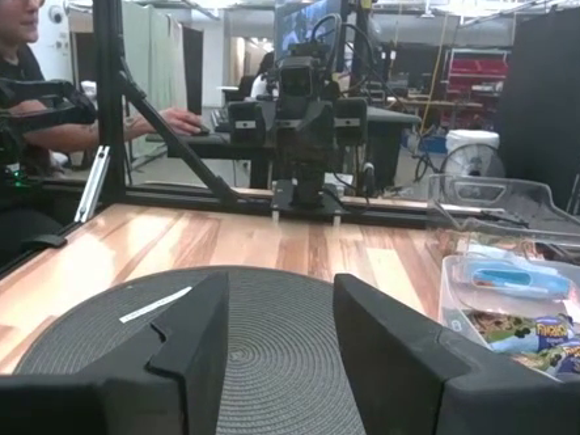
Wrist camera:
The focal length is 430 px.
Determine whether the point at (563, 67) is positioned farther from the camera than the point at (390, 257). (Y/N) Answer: Y
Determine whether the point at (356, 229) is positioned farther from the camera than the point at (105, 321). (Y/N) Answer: Y
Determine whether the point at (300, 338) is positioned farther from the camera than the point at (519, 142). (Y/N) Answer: N
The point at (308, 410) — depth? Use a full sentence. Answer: The distance from the camera to the point at (308, 410) is 331 mm.
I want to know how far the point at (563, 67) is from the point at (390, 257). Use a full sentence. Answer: The segment joining the point at (563, 67) and the point at (390, 257) has a length of 3335 mm.
